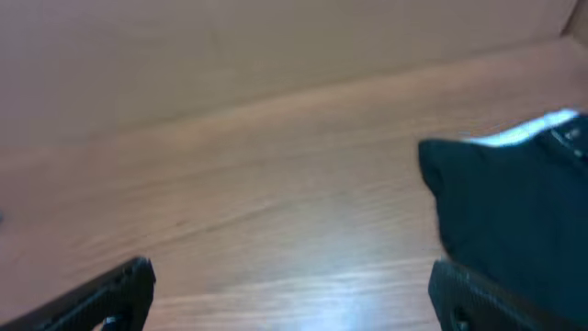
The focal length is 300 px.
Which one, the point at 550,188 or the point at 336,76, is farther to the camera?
the point at 336,76

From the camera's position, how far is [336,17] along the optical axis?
1.684 feet

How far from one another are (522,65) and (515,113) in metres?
0.130

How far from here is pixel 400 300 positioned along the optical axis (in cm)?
37.0

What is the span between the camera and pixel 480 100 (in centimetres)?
52.8

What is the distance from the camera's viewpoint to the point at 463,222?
1.263ft

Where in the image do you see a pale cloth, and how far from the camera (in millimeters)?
[551, 124], 421 millimeters

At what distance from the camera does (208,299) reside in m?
0.416

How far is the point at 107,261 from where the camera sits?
1.577 ft

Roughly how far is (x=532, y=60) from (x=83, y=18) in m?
0.796

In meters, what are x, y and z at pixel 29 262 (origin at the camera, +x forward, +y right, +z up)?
(0.508, -0.450, -0.169)

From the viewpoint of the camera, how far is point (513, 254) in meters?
0.347

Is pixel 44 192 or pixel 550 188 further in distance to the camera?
pixel 44 192

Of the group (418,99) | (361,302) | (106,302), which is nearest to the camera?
(106,302)

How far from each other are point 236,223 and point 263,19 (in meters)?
0.343

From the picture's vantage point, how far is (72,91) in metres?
0.572

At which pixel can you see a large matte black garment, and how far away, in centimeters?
(514, 202), 37.9 centimeters

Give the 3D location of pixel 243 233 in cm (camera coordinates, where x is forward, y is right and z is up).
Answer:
(46.4, -7.4, -10.8)

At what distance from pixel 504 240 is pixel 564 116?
8.66 inches
